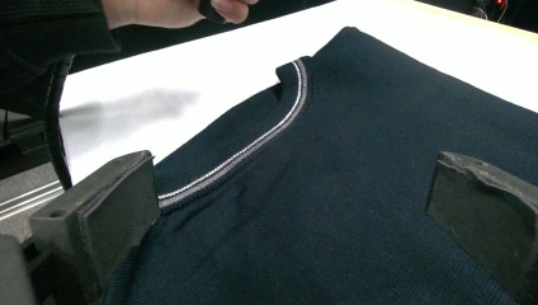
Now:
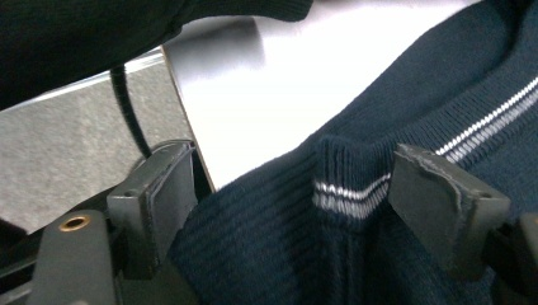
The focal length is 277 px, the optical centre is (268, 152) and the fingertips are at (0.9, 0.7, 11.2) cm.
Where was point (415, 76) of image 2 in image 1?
[216, 134]
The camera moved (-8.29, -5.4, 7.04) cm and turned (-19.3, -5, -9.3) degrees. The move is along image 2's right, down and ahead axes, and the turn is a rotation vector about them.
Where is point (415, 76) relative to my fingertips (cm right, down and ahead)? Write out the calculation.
Match in image 1: (216, 134)
Lens distortion: small
Corrected for the turn = (216, 134) rotated by (19.3, 5, 9.3) degrees = (249, 28)
Shift in x = 249 - 415 = -166 px
Pixels from centre = 249 - 268 = -19 px
Depth = (focal length * move right - pixels from centre * move ahead) / shift = (277 * (-8.29) - (-19) * 7.04) / (-166) = (-2296.33 - (-133.76)) / (-166) = -2162.57 / (-166) = 13.0 cm
Right of the camera = (x - centre x) * depth / focal length = (415 - 268) * 13.0 / 277 = 6.9 cm
Down from the camera = (y - centre y) * depth / focal length = (76 - 152) * 13.0 / 277 = -3.6 cm
Offset = (right, down, depth) - fingertips = (6.9, -3.6, 13.0) - (0.9, 0.7, 11.2) = (6.0, -4.3, 1.8) cm
Between the fingers? no
